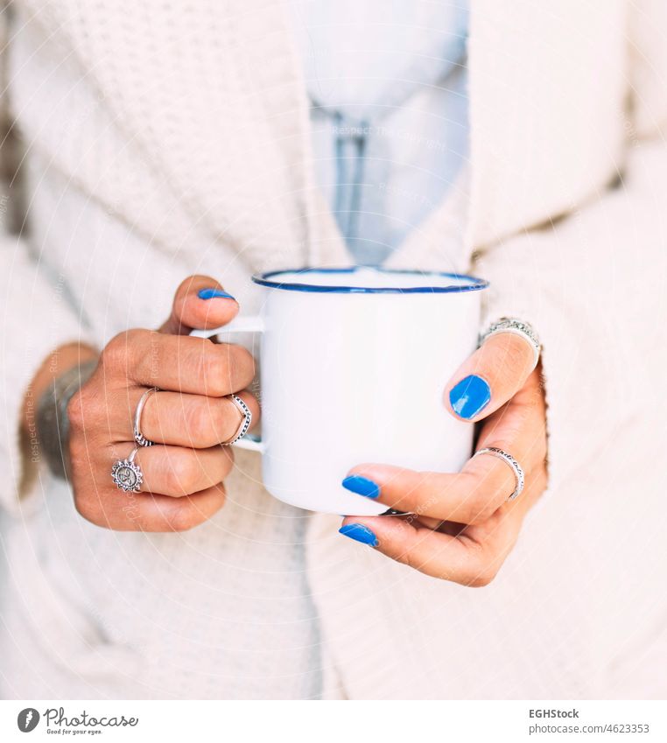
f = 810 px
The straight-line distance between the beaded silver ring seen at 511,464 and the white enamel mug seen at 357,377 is 3.1 inches.
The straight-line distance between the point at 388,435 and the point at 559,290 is 4.7 inches.
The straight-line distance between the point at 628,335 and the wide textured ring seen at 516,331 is 3.1 inches.
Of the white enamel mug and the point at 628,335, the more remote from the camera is the point at 628,335.
